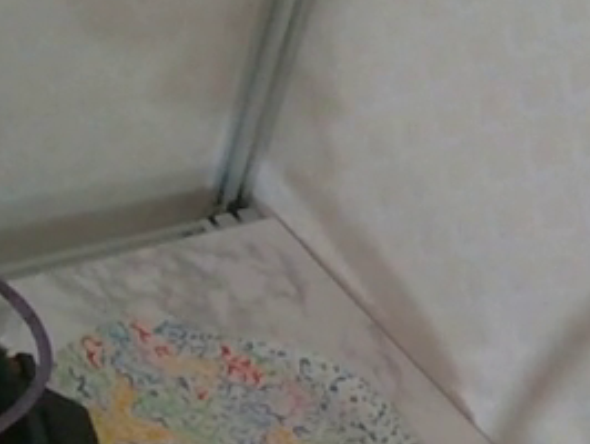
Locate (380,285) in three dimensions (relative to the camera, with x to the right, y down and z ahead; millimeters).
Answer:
(84, 62, 846)

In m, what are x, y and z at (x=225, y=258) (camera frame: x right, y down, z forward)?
(-0.066, 0.037, 0.873)

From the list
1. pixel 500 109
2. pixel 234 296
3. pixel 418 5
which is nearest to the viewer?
pixel 500 109

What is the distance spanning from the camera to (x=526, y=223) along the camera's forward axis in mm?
687

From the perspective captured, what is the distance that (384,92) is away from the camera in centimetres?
78.6

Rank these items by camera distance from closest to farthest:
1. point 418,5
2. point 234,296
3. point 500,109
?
point 500,109, point 418,5, point 234,296

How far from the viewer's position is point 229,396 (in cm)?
71.3

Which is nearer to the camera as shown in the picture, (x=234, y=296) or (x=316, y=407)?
(x=316, y=407)

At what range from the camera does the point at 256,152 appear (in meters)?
0.947

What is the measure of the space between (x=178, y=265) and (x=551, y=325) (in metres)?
0.356

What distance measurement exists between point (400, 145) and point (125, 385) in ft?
1.022

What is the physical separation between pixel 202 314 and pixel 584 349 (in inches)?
13.38

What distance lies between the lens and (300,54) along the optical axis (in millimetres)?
869

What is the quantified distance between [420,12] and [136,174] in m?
0.339

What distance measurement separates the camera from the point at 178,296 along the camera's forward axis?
815 mm

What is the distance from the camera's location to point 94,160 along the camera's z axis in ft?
2.823

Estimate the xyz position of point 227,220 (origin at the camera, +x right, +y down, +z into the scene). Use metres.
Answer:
(-0.069, 0.000, 0.946)

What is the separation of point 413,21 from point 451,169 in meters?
0.130

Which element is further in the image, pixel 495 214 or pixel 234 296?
pixel 234 296

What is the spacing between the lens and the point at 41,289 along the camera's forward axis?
2.556ft

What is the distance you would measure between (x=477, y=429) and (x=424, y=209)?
20.6 cm

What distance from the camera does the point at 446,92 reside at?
28.61 inches
